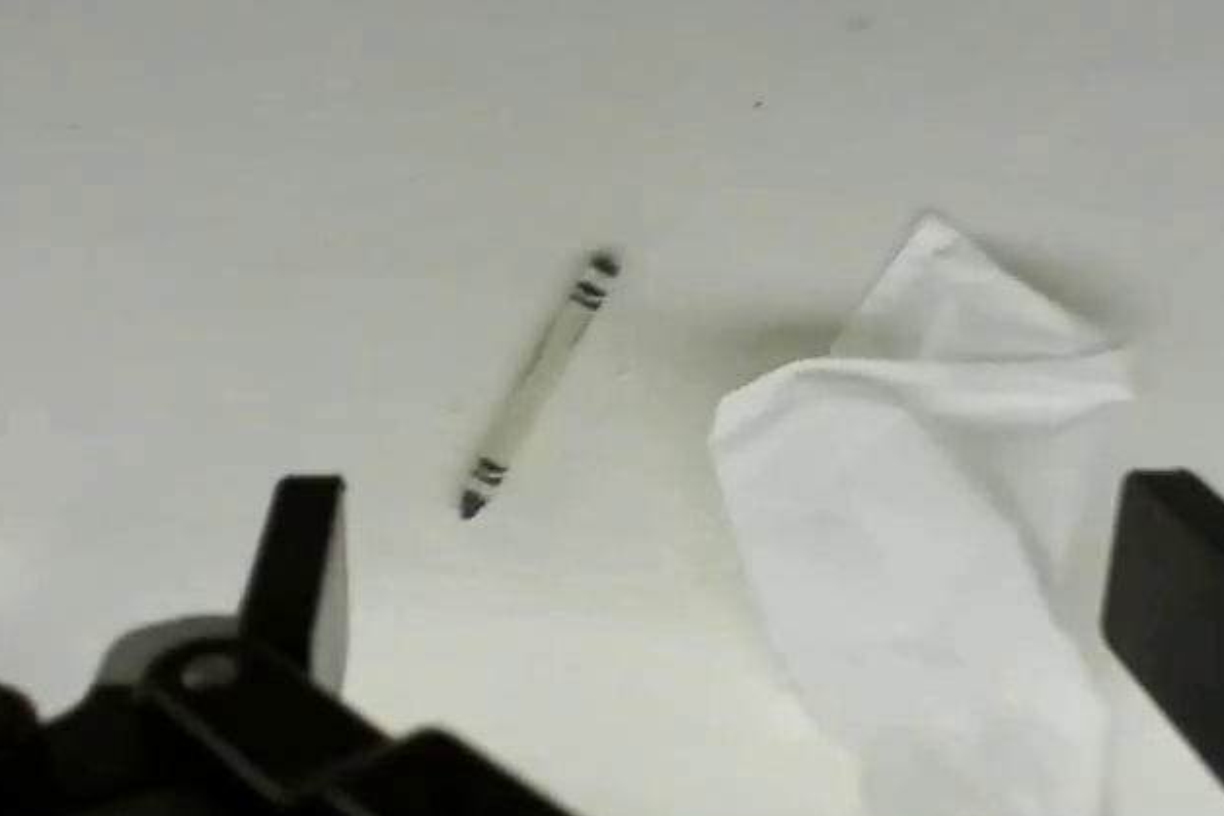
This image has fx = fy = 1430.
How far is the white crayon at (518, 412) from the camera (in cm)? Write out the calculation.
True span ≈ 9.3 cm
Edge pixels: (460, 514), (611, 250)
Span in pixels = sqrt((611 - 460)^2 + (514 - 250)^2) = 304 px
Depth = focal length * true span / span in pixels = 1430 * 9.3 / 304 = 43.7 cm
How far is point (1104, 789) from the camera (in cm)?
44.2
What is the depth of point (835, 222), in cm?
42.6
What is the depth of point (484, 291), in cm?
43.5
